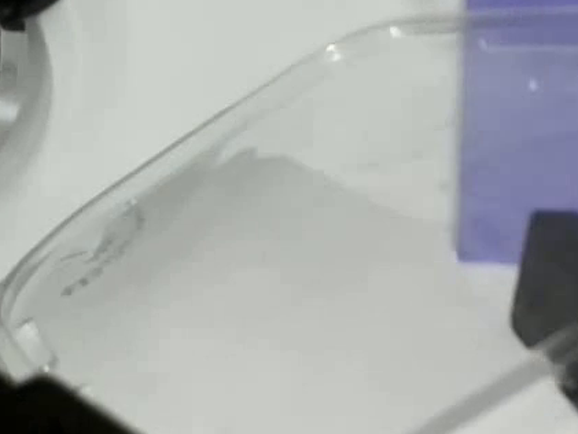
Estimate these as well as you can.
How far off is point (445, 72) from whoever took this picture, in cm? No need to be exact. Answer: 32 cm
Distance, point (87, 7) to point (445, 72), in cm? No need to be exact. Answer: 19 cm
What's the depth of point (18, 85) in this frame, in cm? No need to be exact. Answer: 45 cm
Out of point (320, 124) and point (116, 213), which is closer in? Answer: point (320, 124)
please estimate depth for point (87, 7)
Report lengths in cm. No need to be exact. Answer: 45 cm
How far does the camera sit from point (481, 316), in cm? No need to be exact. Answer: 31 cm
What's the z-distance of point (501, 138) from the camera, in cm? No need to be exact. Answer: 31 cm
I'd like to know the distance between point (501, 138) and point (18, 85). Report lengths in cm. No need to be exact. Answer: 24 cm
